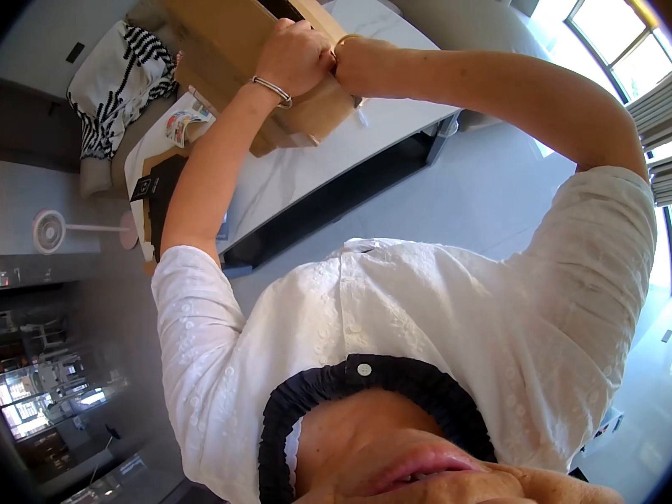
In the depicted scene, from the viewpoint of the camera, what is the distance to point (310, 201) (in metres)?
1.331

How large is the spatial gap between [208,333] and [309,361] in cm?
9.1

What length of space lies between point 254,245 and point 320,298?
1174 mm

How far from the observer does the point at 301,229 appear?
54.64 inches

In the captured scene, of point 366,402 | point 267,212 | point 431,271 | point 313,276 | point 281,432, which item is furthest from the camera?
point 267,212

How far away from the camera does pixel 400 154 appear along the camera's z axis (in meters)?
1.220

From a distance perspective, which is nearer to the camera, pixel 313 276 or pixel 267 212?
pixel 313 276

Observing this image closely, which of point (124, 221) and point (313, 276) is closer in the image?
point (313, 276)

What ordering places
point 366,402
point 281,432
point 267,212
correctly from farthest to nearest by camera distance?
point 267,212 → point 366,402 → point 281,432

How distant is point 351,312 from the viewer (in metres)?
0.227

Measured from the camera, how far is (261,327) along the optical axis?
208 millimetres

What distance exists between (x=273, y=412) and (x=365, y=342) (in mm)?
90

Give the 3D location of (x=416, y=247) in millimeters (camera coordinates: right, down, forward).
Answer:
(90, -5, 280)

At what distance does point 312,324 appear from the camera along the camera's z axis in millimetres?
204

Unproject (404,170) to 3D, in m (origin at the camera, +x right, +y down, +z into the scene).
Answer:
(0.355, -0.427, 1.262)

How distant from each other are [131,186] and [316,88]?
3.392 feet

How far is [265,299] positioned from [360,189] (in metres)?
1.140

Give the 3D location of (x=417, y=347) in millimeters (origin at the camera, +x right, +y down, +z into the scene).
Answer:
(58, 69, 169)

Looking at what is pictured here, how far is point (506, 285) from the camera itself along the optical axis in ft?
0.583

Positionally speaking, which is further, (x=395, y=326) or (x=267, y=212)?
(x=267, y=212)

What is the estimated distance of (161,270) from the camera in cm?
21.0

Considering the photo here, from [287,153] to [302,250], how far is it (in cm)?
80.2

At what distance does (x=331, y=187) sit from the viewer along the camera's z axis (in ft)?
4.253
